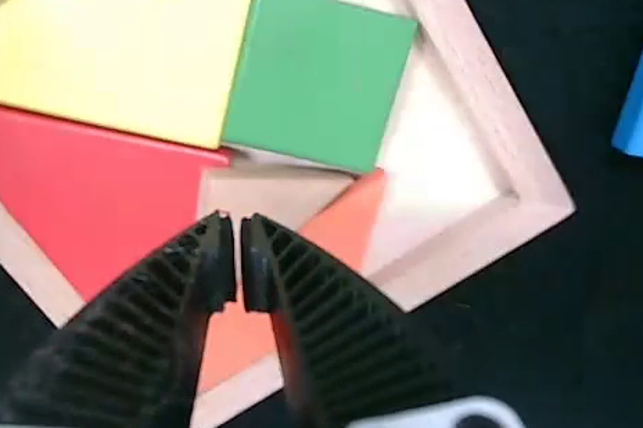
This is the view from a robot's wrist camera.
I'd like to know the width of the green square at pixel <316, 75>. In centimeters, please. Looks like 3.6 cm.
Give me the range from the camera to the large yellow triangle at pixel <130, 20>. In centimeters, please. Approximately 13.8 cm.
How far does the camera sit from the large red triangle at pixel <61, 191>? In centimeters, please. Close to 14.5 cm.
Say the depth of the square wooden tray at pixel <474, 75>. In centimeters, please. 14.5 cm, roughly.
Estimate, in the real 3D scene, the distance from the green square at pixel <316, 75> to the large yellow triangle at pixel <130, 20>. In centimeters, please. It's about 4.3 cm.
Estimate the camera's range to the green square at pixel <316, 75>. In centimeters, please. 14.1 cm, roughly.
